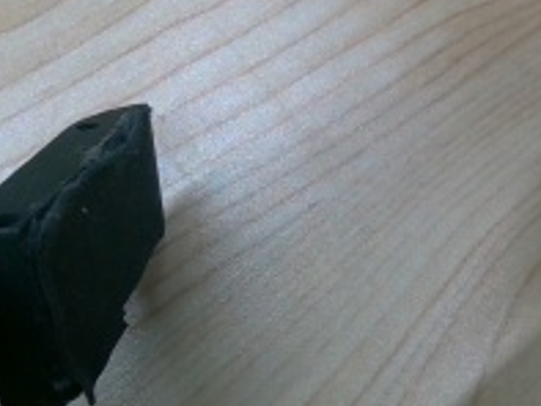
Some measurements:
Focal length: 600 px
* **the surface at (506,105) camera depth:** 106 mm
* **the surface at (517,220) z distance from camera:** 98 mm
* **the surface at (317,371) → the surface at (506,105) length:** 58 mm
* **the surface at (306,31) depth (from camera):** 116 mm
* **the surface at (435,185) distance to camera:** 102 mm
* **distance camera to the surface at (317,371):** 94 mm
